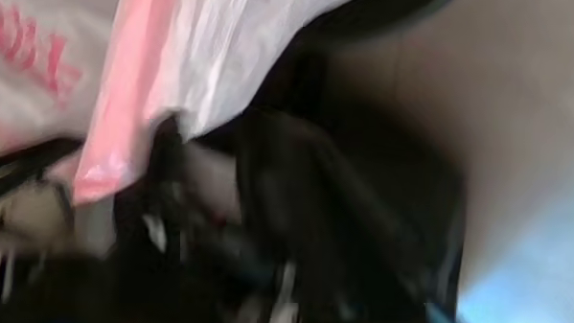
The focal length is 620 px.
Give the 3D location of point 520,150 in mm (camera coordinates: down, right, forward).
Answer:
(-13, 269, 776)

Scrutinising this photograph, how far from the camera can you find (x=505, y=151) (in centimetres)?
78.5

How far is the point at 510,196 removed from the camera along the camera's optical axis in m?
0.832

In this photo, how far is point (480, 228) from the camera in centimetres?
89.9

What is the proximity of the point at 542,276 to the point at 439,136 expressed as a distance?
0.268m

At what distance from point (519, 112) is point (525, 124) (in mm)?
17

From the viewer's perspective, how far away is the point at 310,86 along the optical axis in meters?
0.740

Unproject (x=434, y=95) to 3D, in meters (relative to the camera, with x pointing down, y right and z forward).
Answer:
(-0.079, 0.170, 0.769)

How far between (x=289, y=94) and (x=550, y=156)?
1.018 feet

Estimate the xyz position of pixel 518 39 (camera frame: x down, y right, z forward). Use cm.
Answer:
(-12.5, 23.3, 67.6)

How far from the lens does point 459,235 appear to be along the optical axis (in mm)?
811

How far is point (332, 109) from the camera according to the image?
31.29 inches

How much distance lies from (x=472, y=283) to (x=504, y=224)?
153 millimetres

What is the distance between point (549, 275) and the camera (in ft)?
2.970

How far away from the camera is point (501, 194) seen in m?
0.838

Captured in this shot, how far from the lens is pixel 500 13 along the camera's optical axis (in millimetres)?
663
